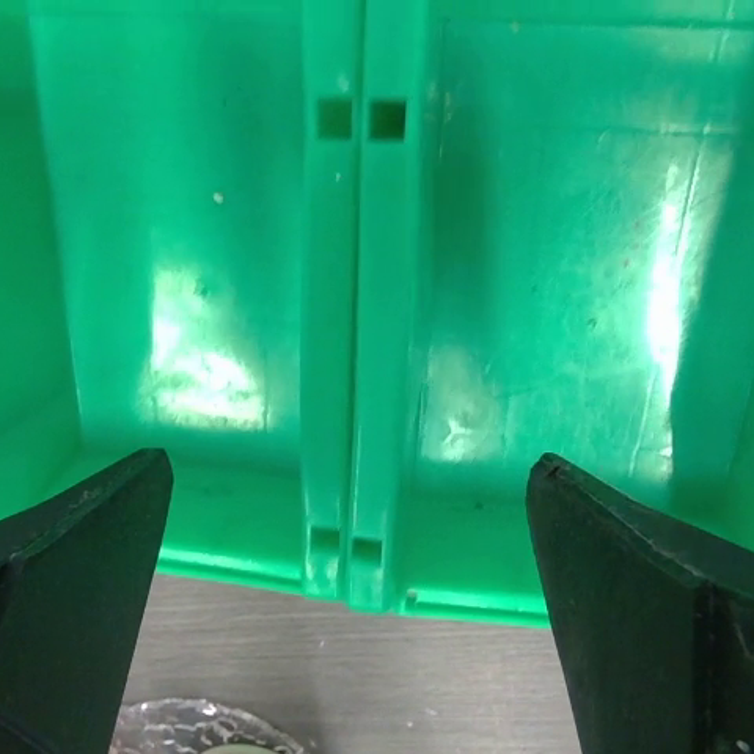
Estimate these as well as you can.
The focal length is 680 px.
What distance separates the four-compartment green bin located at (362,247) from the camera?
141 millimeters
Where is the four-compartment green bin located at (362,247) left-right relative to the gripper fingers, and how far?
Right by 4 millimeters
